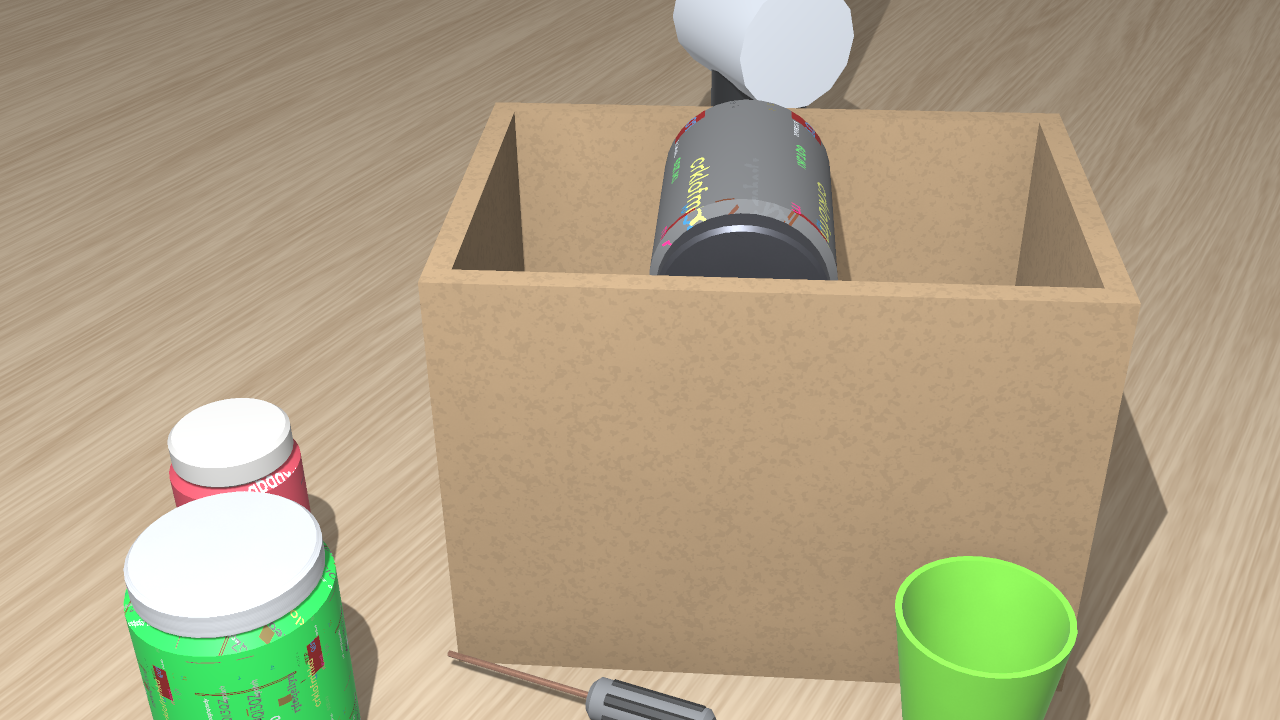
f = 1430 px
Compute the depth of pixel [428, 403] in camera coordinates. Answer in inches. Answer in a sentence.
The depth is 36.3 in.

Is distance camera to the screwdriver located at [613, 697] smaller than 20 in?
No.

I'd like the distance from the camera to the jar located at [239, 613]. Answer in inches. Tell me briefly.
Close to 22.7 in.

Give an estimate of the distance between pixel [428, 403] and pixel [822, 629]. Answer in inches. Answer in a sentence.
That's roughly 13.3 in.

How far does pixel [1077, 286] lie from the point of view of this shot? Answer in inches. Tell me briefly.
Somewhere near 25.3 in.

What's the depth to pixel [482, 468]? Answer in inches. Tell me briefly.
Roughly 25.8 in.

